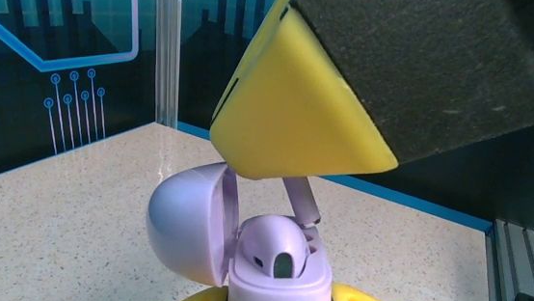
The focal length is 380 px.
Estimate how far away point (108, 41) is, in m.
0.716
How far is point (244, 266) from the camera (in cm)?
6.9
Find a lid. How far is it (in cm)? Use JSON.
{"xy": [192, 223], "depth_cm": 6.5}
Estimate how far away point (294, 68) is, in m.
0.067
